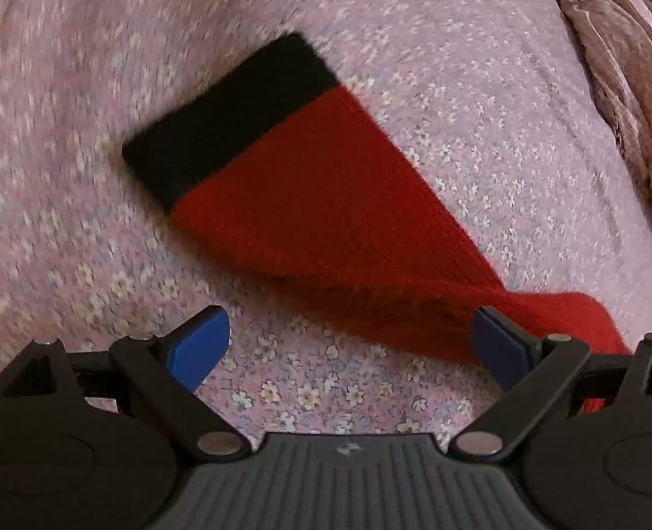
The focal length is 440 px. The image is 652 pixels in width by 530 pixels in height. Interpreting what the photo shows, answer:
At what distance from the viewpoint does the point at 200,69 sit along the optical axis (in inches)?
7.51

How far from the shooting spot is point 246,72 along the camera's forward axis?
19.7cm

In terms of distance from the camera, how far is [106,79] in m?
0.17

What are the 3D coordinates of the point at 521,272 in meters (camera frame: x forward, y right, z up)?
(0.283, 0.135, -0.008)

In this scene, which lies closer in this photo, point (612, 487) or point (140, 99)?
point (612, 487)

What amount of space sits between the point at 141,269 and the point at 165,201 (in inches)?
1.21

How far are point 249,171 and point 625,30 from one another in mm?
642

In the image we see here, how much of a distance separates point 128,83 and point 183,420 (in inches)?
6.45

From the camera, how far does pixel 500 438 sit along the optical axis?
0.06m

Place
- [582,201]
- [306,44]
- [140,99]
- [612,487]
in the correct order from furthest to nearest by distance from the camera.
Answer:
[582,201]
[306,44]
[140,99]
[612,487]

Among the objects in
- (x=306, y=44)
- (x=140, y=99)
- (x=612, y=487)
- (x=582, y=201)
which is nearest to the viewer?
(x=612, y=487)

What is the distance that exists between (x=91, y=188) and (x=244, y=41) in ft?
0.36

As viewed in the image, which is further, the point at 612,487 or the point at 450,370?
the point at 450,370

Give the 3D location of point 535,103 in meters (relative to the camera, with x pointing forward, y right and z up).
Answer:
(0.374, 0.205, 0.155)

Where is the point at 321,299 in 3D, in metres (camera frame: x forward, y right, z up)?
(0.198, -0.002, -0.015)

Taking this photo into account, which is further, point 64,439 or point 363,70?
point 363,70

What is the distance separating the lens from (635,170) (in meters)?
0.55

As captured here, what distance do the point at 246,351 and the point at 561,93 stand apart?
0.45m

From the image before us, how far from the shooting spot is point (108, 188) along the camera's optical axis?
16.5 centimetres

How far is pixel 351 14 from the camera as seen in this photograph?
238mm

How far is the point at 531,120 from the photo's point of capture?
0.35 m

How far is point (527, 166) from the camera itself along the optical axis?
1.061 feet

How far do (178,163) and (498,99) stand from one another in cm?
26.5
